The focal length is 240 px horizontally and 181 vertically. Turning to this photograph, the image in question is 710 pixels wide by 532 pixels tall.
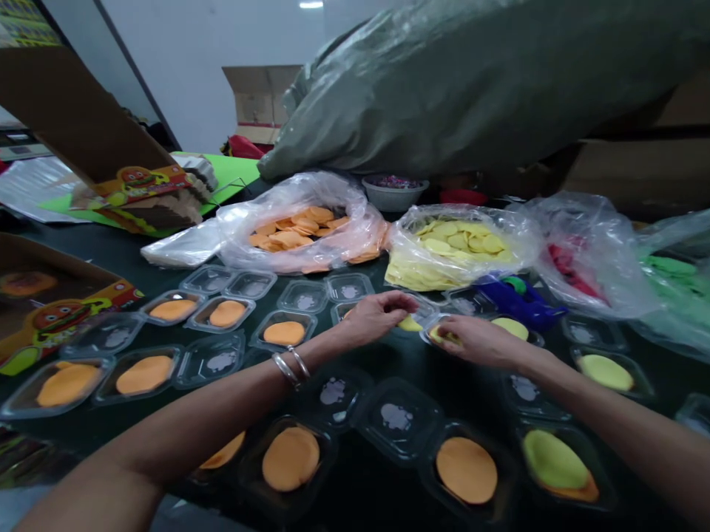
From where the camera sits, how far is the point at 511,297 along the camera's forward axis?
0.416 meters

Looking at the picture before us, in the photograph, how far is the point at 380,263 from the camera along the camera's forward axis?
0.607 m

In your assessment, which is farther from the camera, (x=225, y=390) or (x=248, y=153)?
(x=248, y=153)

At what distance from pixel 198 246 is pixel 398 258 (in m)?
0.483

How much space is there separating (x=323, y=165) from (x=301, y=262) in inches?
21.44

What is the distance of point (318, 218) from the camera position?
0.727 m

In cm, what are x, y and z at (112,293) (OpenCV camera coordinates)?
(-42.9, 6.4, 42.7)

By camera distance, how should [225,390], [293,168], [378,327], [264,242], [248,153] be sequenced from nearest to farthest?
[225,390] < [378,327] < [264,242] < [293,168] < [248,153]

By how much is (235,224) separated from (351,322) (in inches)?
15.97

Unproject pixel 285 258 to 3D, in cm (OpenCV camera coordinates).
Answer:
(-15.2, -2.3, 52.3)

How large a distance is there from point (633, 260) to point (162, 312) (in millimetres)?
825

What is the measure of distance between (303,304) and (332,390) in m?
0.202

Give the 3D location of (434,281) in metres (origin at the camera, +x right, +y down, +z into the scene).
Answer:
(0.166, 0.044, 0.481)

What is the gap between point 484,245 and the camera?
0.600 metres

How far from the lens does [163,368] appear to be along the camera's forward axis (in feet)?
1.100

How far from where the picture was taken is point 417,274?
48.3 cm

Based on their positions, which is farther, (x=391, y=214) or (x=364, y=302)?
(x=391, y=214)

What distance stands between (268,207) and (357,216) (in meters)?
0.208

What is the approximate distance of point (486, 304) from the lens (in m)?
0.446

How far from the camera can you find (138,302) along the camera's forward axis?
47.4 cm

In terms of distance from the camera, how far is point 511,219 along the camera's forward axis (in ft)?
1.707

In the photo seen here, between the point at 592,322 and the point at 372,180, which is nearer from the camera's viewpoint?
the point at 592,322

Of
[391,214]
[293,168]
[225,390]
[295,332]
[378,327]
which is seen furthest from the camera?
[391,214]
